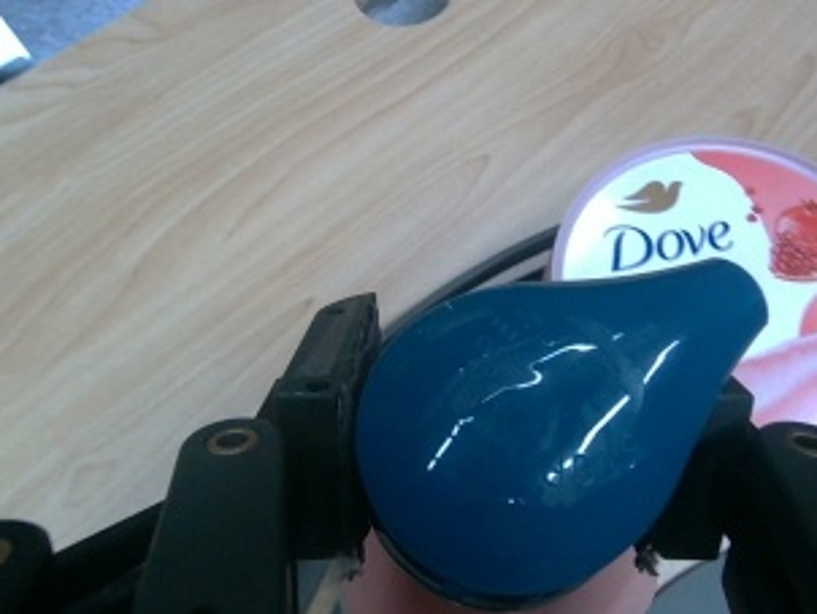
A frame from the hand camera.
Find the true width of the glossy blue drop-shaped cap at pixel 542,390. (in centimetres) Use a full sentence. Measured across, the glossy blue drop-shaped cap at pixel 542,390 comes to 4.6cm.
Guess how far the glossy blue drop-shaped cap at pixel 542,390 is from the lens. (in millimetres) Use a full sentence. Looking through the camera, the glossy blue drop-shaped cap at pixel 542,390 is about 74mm away.
